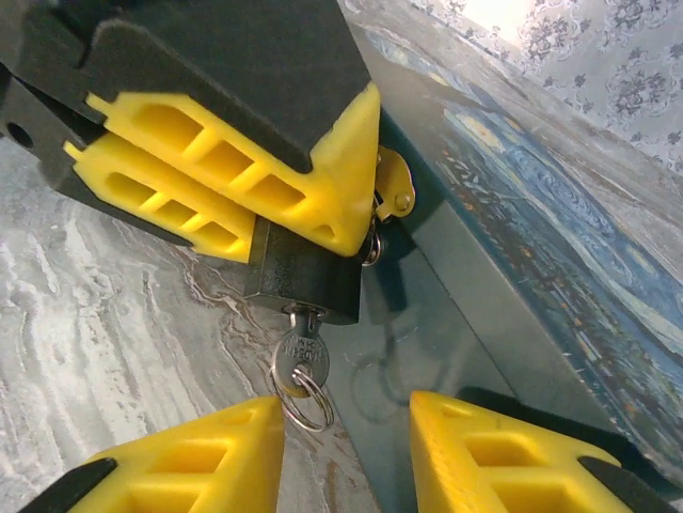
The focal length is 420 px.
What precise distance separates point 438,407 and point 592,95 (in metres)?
0.50

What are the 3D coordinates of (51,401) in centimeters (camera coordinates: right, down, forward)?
(-9.9, 4.9, 14.0)

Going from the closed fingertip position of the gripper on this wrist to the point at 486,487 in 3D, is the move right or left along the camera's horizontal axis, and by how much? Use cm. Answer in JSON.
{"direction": "right", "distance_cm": 1.8}

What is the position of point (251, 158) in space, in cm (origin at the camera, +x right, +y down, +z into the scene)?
(-1.7, -1.8, 7.8)

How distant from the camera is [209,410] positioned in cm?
15.3

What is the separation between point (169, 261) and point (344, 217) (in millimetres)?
122

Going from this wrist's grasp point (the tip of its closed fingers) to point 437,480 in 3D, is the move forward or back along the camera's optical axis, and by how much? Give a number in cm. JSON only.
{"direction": "back", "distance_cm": 2.4}

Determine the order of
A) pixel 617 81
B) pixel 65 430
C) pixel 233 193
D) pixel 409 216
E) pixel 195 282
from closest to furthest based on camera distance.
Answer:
pixel 233 193
pixel 409 216
pixel 65 430
pixel 195 282
pixel 617 81

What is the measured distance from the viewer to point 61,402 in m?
0.14

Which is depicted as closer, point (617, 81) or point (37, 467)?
point (37, 467)

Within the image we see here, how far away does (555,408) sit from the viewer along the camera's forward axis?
0.09 metres

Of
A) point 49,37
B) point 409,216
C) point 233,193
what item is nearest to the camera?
point 49,37

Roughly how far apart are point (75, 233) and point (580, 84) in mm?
502

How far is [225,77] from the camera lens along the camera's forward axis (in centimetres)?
6.6

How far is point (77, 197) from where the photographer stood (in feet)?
0.32

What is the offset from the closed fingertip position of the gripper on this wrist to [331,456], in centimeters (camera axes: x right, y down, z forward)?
(-0.6, 4.0, 6.2)

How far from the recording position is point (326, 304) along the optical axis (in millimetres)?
99

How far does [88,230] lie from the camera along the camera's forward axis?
0.607 feet

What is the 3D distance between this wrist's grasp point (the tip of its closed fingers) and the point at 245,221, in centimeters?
5.1

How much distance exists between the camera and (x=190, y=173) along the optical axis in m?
0.08

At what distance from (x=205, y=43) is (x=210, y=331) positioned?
0.13 m

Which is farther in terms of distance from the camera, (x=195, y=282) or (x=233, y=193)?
(x=195, y=282)

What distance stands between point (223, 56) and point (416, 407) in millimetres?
74

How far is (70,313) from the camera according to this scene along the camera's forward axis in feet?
0.53

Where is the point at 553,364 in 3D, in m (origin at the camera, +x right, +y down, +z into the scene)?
(0.044, 0.023, 0.087)
